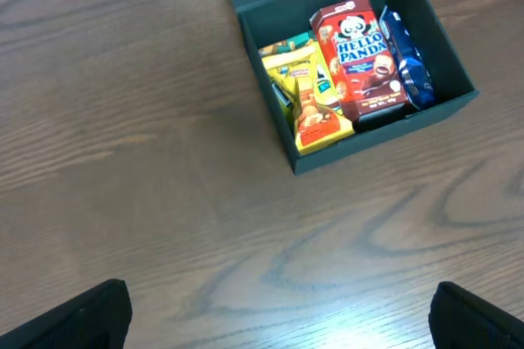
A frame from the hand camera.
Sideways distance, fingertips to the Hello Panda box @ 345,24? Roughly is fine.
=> right 8 centimeters
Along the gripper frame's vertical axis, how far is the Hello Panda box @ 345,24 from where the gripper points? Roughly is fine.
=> up 7 centimeters
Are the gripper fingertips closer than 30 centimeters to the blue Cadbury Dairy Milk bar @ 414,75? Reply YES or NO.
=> NO
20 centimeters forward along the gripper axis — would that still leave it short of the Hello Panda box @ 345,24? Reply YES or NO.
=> YES
